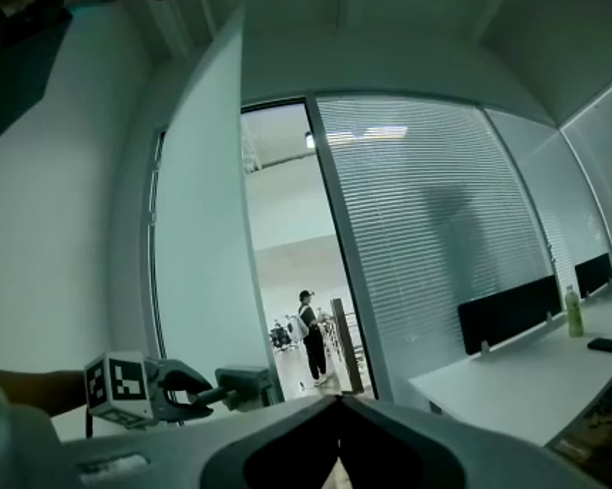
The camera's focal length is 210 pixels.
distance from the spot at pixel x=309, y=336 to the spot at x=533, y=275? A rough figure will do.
242 centimetres
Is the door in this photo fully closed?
No, the door is standing open.
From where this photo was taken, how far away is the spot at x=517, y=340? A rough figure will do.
64 centimetres
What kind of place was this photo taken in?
It looks like an office room with an open door leading to a larger bright space.
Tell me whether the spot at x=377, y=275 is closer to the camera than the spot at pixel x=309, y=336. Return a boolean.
true
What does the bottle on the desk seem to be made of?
Clear plastic
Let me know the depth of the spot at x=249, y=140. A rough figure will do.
259 centimetres
